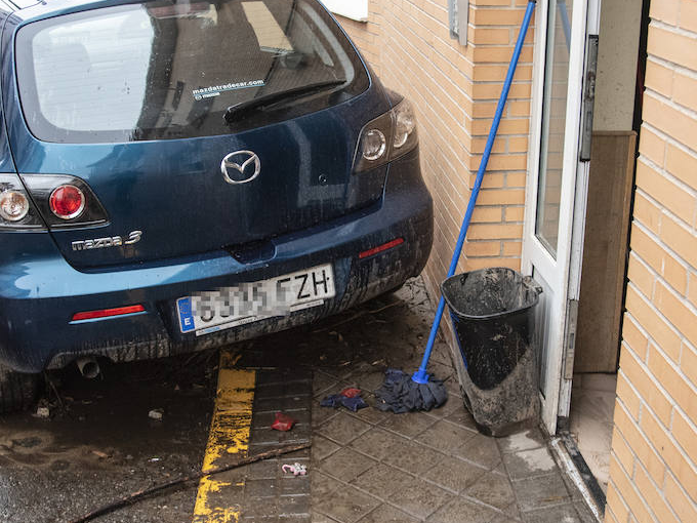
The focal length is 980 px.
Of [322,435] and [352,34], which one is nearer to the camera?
[322,435]

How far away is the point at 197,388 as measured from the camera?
4.38 meters

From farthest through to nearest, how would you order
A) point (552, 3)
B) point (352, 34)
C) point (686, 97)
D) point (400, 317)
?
1. point (352, 34)
2. point (400, 317)
3. point (552, 3)
4. point (686, 97)

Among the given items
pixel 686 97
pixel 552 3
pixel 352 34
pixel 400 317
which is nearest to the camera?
pixel 686 97

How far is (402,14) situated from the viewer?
19.6ft

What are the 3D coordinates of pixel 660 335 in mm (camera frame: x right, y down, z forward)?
(717, 168, 2287)

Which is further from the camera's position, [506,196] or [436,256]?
[436,256]

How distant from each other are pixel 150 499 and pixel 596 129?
228cm

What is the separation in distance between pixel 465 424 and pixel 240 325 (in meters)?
0.98

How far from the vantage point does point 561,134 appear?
3887mm

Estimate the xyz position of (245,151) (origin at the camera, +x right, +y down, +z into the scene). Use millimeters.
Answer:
(-395, -422, 3706)

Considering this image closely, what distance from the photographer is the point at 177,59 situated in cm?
382

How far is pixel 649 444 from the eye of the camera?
238cm

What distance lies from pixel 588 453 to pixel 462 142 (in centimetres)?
139

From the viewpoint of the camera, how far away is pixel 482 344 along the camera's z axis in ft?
12.2

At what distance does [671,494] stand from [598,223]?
207 centimetres

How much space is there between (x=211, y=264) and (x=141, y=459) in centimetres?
81

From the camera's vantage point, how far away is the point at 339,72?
4153 mm

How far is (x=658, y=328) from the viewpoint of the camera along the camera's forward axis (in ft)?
7.53

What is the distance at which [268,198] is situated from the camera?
3.78 meters

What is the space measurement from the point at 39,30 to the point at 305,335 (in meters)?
1.92

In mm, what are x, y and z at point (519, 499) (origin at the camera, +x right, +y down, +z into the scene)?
(589, 819, 3479)

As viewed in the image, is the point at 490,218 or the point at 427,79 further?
the point at 427,79
